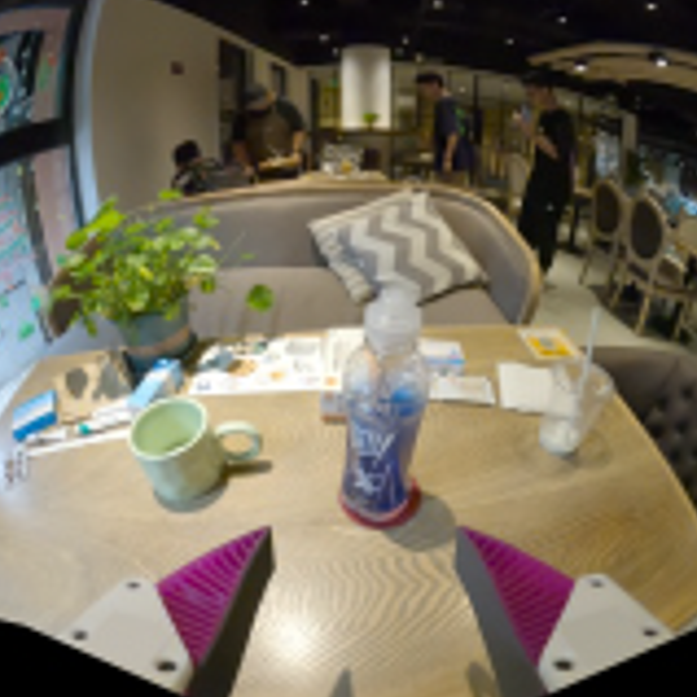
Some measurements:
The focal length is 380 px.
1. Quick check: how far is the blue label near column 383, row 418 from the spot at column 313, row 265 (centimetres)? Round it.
133 cm
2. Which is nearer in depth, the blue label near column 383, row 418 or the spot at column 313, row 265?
The blue label near column 383, row 418
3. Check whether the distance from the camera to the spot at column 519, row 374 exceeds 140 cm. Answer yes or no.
No
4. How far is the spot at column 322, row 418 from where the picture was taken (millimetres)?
512 mm
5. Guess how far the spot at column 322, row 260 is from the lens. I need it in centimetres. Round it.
153 cm
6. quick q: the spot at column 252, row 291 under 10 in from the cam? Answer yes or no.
No
